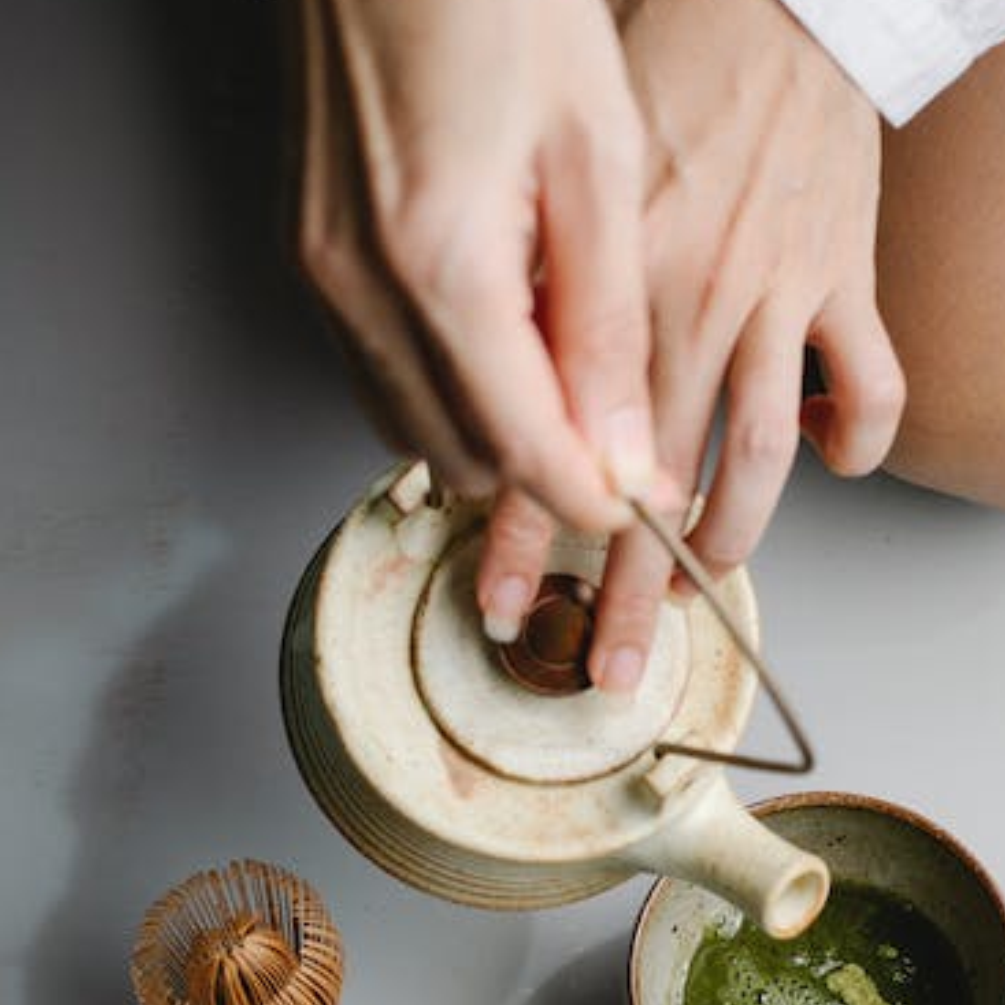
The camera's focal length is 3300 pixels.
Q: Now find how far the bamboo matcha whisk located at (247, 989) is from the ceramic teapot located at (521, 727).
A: Around 139 mm.
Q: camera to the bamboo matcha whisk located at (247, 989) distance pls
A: Around 963 mm.
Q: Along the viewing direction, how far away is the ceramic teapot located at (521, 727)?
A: Around 881 mm.
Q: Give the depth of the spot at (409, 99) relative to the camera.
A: Around 794 mm.
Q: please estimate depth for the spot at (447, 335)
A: Around 799 mm.
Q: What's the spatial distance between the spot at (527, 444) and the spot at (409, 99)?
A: Around 87 mm.
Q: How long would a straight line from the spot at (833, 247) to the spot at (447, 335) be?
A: Around 154 mm.
